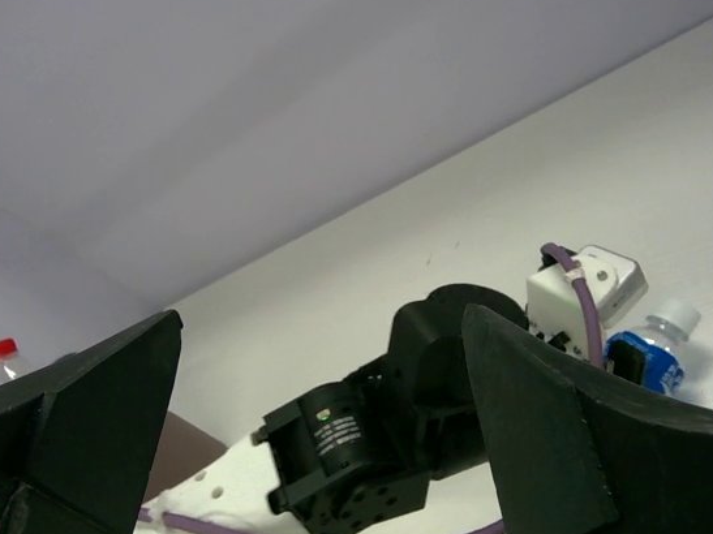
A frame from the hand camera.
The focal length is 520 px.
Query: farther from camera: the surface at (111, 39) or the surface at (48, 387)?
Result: The surface at (111, 39).
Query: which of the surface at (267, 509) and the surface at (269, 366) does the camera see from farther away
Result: The surface at (269, 366).
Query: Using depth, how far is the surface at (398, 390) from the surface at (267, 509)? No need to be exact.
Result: Roughly 4 inches.
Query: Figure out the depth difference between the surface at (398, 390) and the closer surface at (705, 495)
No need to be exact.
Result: Roughly 9 inches.
